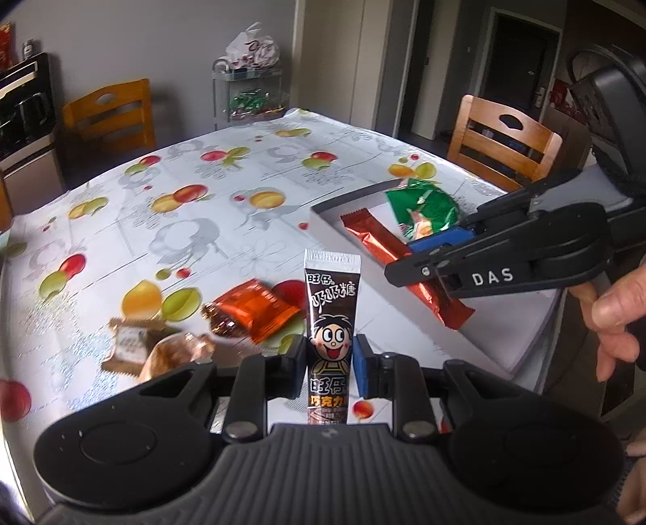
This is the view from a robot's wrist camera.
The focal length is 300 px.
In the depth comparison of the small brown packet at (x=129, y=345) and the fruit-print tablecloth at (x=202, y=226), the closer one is the small brown packet.
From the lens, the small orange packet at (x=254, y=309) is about 0.269 m away.
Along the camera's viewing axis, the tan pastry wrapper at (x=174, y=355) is 0.205 m out.
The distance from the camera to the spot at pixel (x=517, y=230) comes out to 0.113 m.
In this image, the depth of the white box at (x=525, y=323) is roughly 0.299 m.
